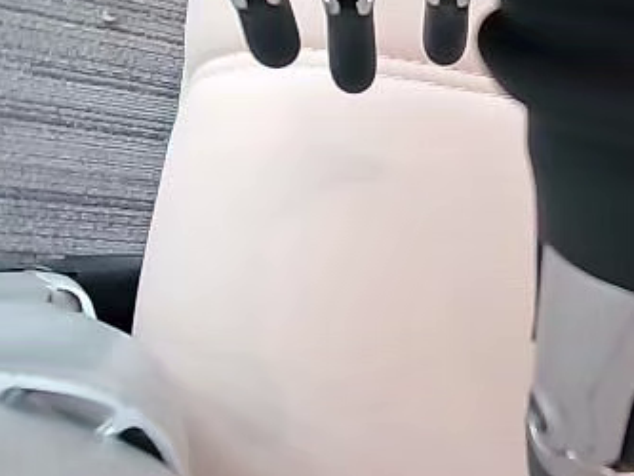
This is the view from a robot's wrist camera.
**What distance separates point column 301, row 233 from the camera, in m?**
0.216

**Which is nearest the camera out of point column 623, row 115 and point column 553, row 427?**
point column 623, row 115

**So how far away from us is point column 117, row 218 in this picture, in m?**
0.585

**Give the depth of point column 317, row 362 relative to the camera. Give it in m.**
0.210

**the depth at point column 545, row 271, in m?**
0.065

